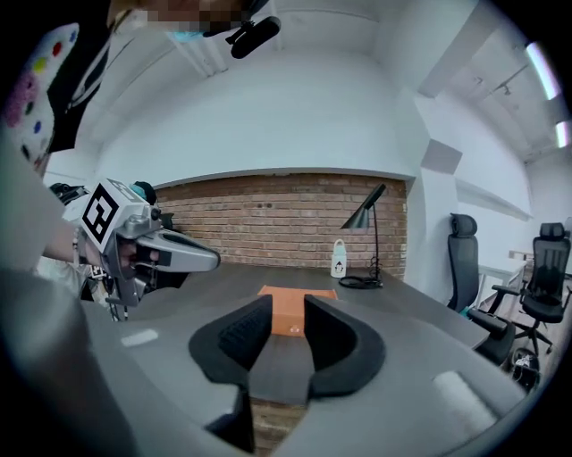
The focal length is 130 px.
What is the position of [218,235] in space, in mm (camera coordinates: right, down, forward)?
(-547, 50, 1027)

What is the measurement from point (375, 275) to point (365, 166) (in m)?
0.669

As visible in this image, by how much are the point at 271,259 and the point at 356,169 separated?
2.803ft

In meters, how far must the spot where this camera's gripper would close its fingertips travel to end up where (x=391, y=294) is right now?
0.651

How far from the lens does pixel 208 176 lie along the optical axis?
36.18 inches

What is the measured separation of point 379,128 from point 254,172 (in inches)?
38.78

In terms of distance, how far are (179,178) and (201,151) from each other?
30.2 centimetres

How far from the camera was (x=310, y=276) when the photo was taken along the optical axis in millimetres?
776

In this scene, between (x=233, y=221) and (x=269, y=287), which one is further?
(x=233, y=221)

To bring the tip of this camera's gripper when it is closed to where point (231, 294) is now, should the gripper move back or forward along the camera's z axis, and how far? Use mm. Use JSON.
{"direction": "forward", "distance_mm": 423}

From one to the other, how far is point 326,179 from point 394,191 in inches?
21.72

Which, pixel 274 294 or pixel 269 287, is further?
pixel 269 287

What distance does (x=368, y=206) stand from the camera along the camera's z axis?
0.603 metres

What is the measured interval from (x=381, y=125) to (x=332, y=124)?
0.388 metres

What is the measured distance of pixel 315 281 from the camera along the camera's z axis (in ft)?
2.276

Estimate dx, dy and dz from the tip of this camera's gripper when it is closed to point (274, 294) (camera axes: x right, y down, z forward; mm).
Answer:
(-30, 162, 313)

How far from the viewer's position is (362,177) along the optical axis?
890mm

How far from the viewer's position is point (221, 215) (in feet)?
3.356

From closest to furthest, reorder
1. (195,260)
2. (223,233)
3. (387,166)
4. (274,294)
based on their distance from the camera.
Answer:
(195,260) < (274,294) < (387,166) < (223,233)

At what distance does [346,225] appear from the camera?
65.8cm

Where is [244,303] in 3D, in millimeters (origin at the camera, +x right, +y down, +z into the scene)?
(-30, 54, 88)

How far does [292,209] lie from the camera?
954mm

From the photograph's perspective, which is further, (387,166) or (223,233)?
(223,233)

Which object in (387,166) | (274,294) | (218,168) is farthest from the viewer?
(218,168)

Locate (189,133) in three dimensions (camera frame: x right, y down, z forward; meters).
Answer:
(-0.875, -0.872, 0.921)

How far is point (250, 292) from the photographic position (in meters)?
0.561

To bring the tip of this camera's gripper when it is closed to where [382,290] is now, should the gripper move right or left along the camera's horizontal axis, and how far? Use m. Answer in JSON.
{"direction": "right", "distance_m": 0.459}
